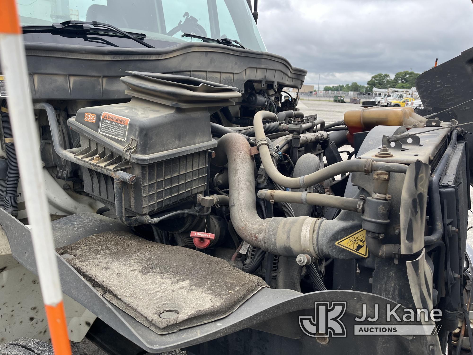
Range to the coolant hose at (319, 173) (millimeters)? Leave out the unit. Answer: 1852
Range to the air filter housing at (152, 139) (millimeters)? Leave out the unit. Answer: 1827
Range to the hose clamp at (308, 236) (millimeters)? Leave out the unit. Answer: 1871
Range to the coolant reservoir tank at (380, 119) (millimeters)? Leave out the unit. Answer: 2740
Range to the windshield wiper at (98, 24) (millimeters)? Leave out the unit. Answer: 2211
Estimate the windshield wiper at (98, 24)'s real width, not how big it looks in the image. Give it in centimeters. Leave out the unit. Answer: 4.6
